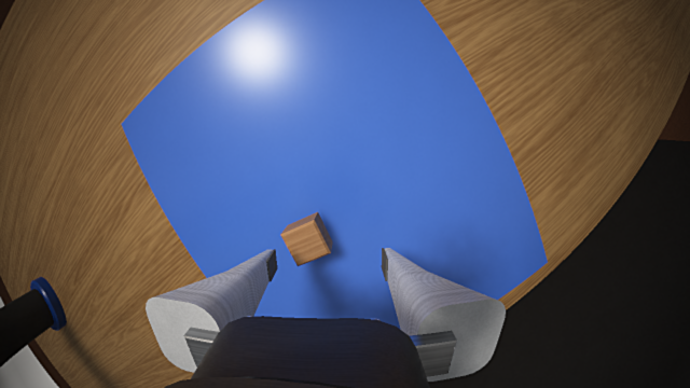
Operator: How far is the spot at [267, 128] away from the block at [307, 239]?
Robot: ~82 mm
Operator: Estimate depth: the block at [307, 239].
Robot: ~170 mm
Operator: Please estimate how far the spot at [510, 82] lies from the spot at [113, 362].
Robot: ~576 mm
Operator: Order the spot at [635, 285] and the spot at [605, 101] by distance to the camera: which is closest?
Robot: The spot at [605, 101]
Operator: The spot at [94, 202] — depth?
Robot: ~195 mm
